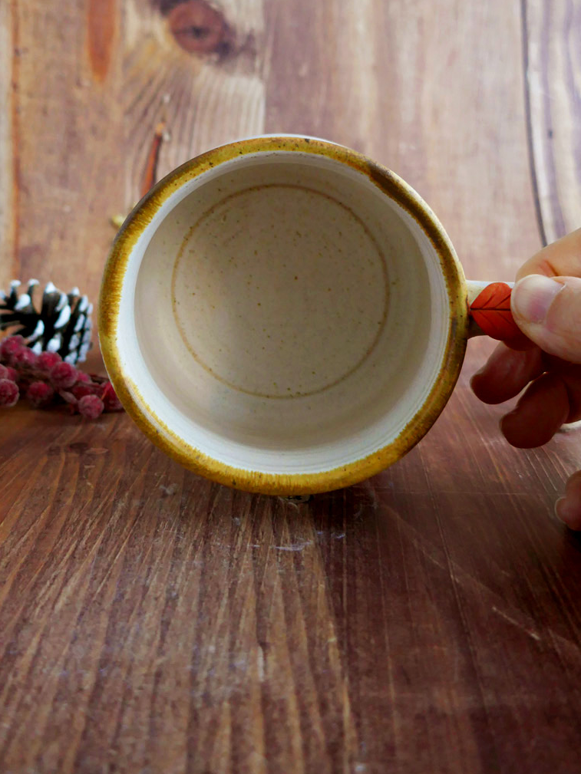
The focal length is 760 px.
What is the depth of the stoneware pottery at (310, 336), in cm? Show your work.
Edges: (98, 309), (470, 309)
Physical size ~ 10.6 cm
Size in pixels = 470 - 98 = 372 px
Distance from the camera = focal length * physical size / size in pixels = 760 * 10.6 / 372 = 21.7 cm
